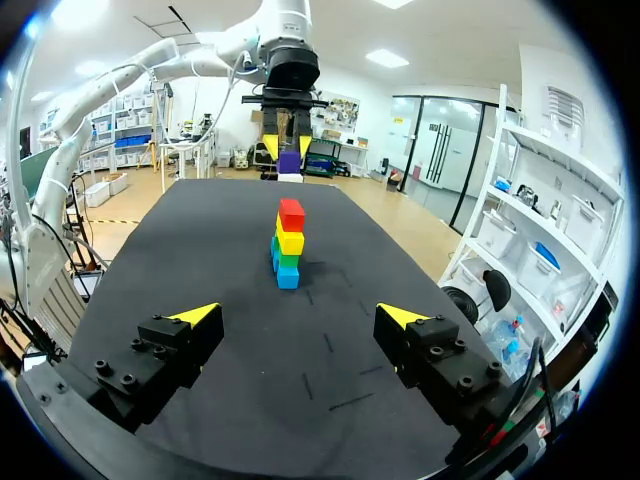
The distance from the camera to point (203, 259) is 0.358 meters.
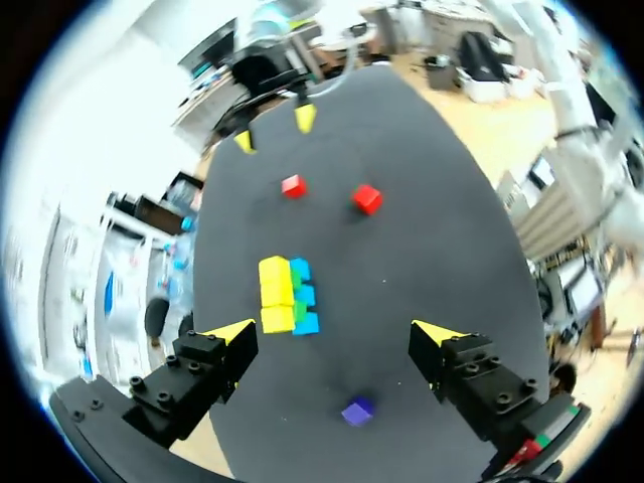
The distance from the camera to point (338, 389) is 0.265 meters.
